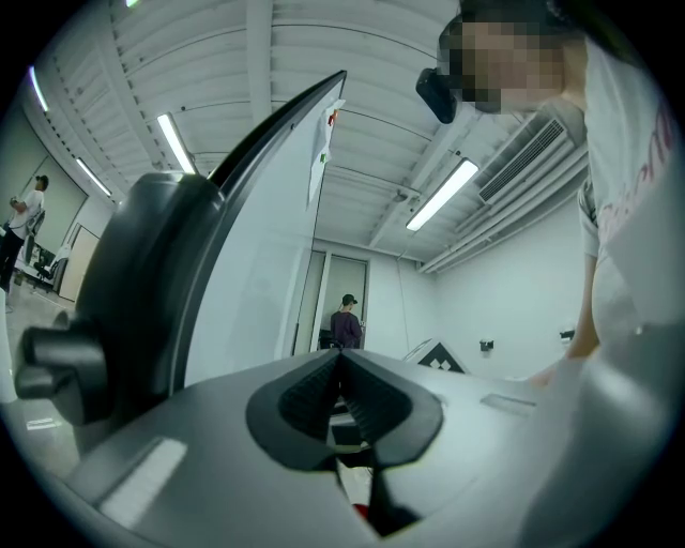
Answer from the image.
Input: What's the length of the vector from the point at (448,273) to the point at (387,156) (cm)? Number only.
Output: 222.6
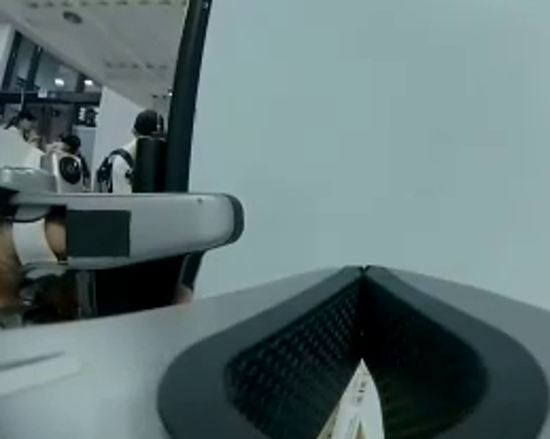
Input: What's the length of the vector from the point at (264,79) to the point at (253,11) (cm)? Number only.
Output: 6.0
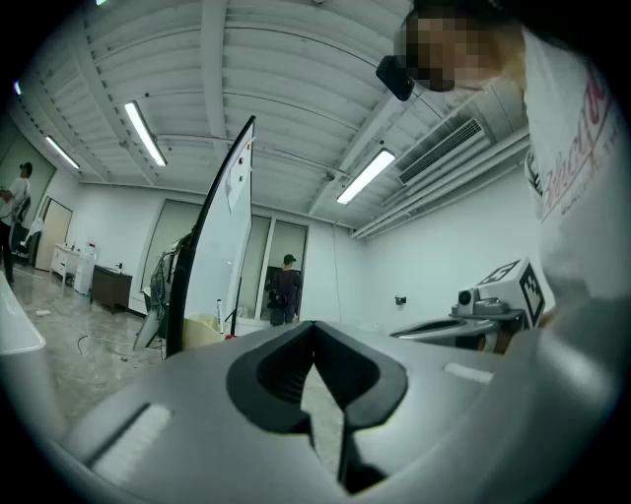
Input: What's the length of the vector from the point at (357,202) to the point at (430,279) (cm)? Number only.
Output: 170.9
